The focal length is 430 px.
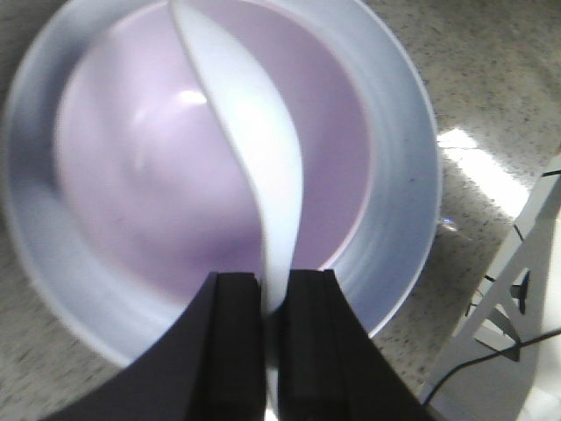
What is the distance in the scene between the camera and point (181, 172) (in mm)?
234

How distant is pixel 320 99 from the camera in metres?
0.223

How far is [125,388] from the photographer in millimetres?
65

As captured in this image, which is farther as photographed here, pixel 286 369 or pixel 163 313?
pixel 163 313

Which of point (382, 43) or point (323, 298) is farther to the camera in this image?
point (382, 43)

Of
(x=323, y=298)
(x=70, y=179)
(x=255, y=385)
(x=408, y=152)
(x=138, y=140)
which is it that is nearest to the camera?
(x=255, y=385)

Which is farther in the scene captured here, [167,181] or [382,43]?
[382,43]

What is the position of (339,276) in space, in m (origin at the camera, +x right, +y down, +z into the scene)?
(0.040, 0.048, 0.249)

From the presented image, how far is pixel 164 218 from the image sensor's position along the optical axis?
0.743 feet

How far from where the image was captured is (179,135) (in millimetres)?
235

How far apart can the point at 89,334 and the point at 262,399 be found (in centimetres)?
14.6

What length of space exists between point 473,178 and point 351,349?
25.2 centimetres

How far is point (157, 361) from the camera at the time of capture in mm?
73

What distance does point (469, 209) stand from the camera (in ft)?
0.977

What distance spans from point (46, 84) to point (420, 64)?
0.787 ft

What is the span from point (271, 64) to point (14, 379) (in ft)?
0.649

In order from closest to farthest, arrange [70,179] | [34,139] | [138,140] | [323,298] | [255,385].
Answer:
[255,385] < [323,298] < [70,179] < [34,139] < [138,140]

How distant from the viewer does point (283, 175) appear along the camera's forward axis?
10.7cm

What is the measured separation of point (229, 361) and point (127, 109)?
6.80 inches

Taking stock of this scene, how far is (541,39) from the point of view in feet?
1.143

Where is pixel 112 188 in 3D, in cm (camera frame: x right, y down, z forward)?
(-7.8, -0.3, 21.4)

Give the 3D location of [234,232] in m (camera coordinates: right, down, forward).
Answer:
(-0.019, 0.021, 0.232)

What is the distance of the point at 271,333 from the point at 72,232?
149 millimetres
